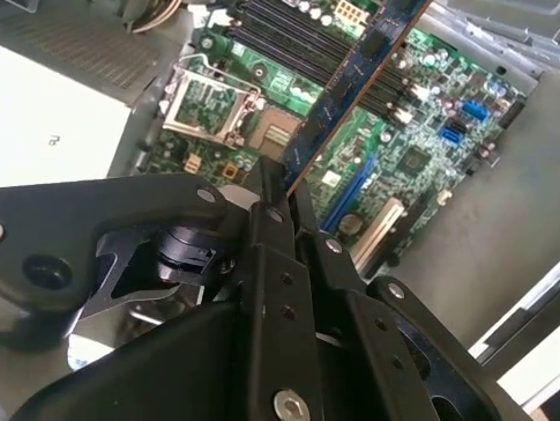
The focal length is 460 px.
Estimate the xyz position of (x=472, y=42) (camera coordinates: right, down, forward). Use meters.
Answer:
(0.144, -0.126, 0.344)

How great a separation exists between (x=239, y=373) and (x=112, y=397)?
0.019 m

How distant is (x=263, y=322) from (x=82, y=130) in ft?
0.561

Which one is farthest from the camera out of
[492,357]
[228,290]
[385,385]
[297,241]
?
[492,357]

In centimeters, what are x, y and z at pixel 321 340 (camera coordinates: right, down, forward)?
(0.8, 2.6, 9.1)

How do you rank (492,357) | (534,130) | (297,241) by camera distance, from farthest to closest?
1. (534,130)
2. (492,357)
3. (297,241)

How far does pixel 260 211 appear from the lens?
0.120m

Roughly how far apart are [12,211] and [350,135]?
31.4 cm

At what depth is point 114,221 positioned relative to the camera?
0.087 meters

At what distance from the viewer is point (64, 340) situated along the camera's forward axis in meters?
0.070

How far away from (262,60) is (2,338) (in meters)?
0.301

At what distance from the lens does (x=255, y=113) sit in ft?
1.165

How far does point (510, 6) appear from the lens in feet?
0.818

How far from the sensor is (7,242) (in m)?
0.070

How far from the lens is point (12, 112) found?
20.6cm

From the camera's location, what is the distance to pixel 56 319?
0.066 metres

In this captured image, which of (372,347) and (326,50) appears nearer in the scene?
(372,347)

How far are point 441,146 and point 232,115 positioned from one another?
17.0 cm

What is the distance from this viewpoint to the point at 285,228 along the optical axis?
120mm

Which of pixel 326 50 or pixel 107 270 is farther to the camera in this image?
pixel 326 50

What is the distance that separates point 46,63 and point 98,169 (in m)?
0.054

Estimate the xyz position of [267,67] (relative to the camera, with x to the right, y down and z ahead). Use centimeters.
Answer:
(-1.0, -10.6, 33.8)

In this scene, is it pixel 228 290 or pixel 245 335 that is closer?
pixel 245 335
